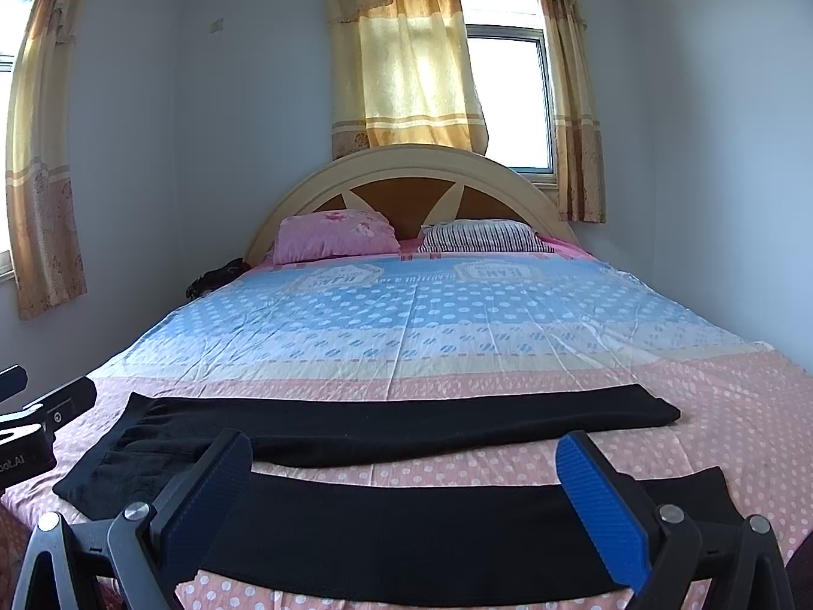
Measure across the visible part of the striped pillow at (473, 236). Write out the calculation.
Real size ≈ 54.4 cm
Edges: (423, 236), (537, 236)
Apparent size = 537 - 423 = 114 px
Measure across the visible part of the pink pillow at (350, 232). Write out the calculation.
Real size ≈ 56.0 cm
Edges: (275, 240), (393, 229)
Apparent size = sqrt((393 - 275)^2 + (240 - 229)^2) = 119 px
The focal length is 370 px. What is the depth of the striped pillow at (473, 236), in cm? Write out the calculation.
Depth = focal length * real size / apparent size = 370 * 54.4 / 114 = 176.6 cm
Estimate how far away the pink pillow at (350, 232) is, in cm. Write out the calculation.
Depth = focal length * real size / apparent size = 370 * 56.0 / 119 = 174.1 cm
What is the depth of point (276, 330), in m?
0.865
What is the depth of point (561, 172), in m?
1.782
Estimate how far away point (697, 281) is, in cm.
152.2
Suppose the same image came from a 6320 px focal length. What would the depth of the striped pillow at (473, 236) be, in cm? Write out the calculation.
Depth = focal length * real size / apparent size = 6320 * 54.4 / 114 = 3015.9 cm
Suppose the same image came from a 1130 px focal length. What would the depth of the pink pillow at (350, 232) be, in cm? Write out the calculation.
Depth = focal length * real size / apparent size = 1130 * 56.0 / 119 = 531.8 cm
